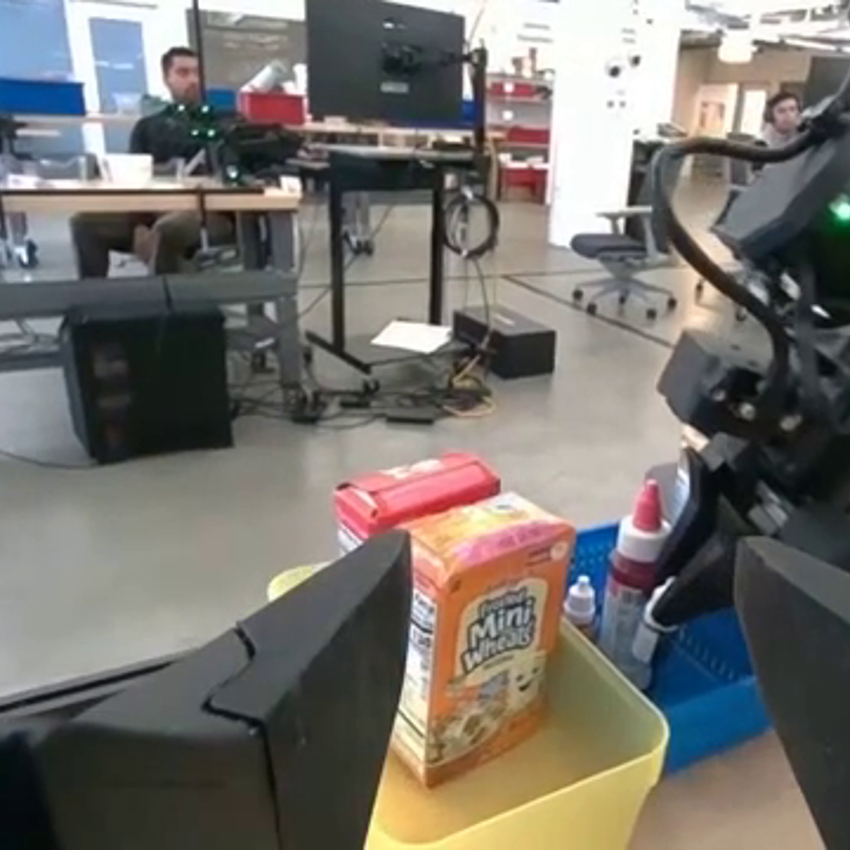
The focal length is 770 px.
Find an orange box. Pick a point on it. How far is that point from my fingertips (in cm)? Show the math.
Where the fingertips would meet: at (578, 565), depth ≈ 11.0 cm
Orange box: at (492, 551), depth ≈ 32.0 cm
Forward = object depth − fingertip depth = 32.0 − 11.0 = 21.0 cm
Right of the fingertips ≈ -1.6 cm
Down from the fingertips ≈ 3.1 cm
Total distance = √(forward² + right² + down²) = √(21.0² + (-1.6)² + 3.1²) = 21.3 cm
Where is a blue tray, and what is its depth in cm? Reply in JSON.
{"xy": [714, 704], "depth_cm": 35.0}
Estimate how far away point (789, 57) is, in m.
5.045
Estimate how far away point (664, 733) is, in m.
0.306
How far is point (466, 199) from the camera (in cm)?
343.8
